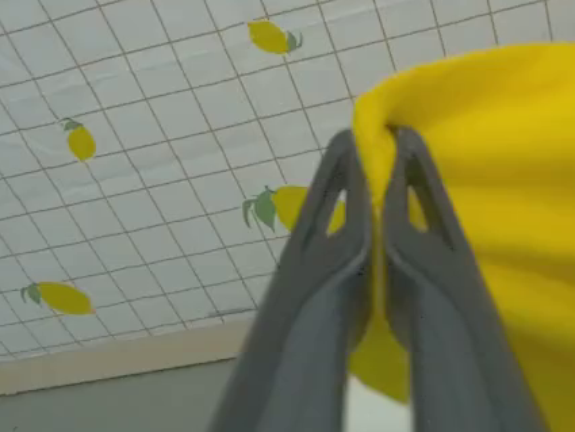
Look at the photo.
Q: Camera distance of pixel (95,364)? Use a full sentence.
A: The range from the camera to pixel (95,364) is 943 millimetres.
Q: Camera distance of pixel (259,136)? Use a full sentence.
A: The range from the camera to pixel (259,136) is 677 millimetres.
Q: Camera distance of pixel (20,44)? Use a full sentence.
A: The range from the camera to pixel (20,44) is 641 millimetres.
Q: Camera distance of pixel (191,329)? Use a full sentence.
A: The range from the camera to pixel (191,329) is 878 millimetres.
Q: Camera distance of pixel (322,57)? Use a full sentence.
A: The range from the camera to pixel (322,57) is 611 millimetres.
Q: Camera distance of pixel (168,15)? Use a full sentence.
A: The range from the camera to pixel (168,15) is 603 millimetres.
